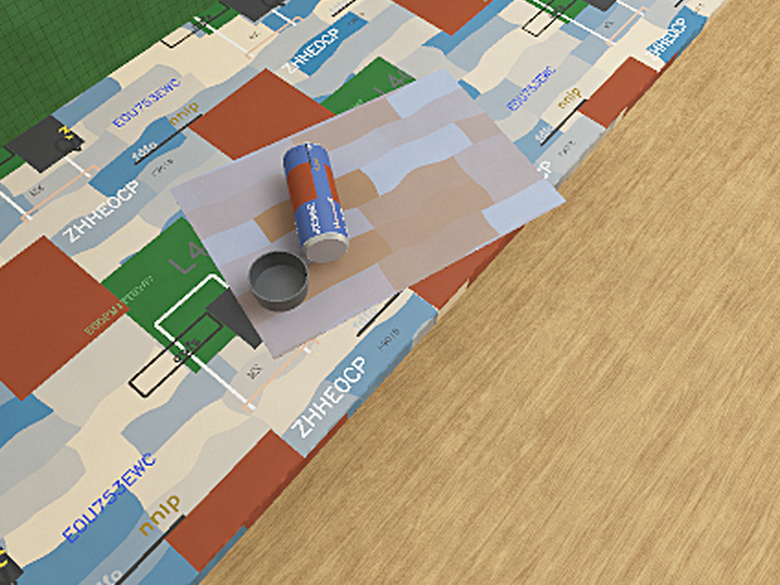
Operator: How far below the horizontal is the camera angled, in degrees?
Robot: 60
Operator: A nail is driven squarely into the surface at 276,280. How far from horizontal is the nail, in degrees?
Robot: 90
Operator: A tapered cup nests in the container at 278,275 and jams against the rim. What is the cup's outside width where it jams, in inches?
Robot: 2.4
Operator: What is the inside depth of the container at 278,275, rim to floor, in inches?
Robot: 0.9
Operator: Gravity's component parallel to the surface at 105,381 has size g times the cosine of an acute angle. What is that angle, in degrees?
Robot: 90
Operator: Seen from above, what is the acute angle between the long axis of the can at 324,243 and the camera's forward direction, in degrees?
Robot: 16
